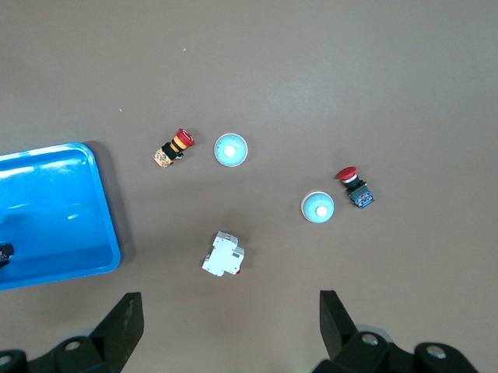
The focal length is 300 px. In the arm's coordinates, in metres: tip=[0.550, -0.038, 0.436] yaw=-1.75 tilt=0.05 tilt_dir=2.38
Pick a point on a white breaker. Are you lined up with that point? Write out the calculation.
White breaker: pixel (226, 258)
Going straight down, the gripper lands at: (249, 182)
Gap right in the image ~ -0.048 m
Gap up in the image ~ -0.146 m
Image right, in the arm's axes = (cos(yaw), sin(yaw)) = (cos(-1.75), sin(-1.75)) = (-0.178, -0.984)
Image up, in the arm's axes = (-sin(yaw), cos(yaw)) = (0.984, -0.178)
Move = gap right * image right + gap up * image up = -0.048 * (-0.178, -0.984) + (-0.146) * (0.984, -0.178) = (-0.135, 0.073) m
Goal = tip + move = (0.550, -0.038) + (-0.135, 0.073) = (0.415, 0.035) m
Length of the move = sqrt((-0.135)**2 + 0.073**2) = 0.153 m
Lined up (within 0.02 m)? 0.153 >= 0.02, so no
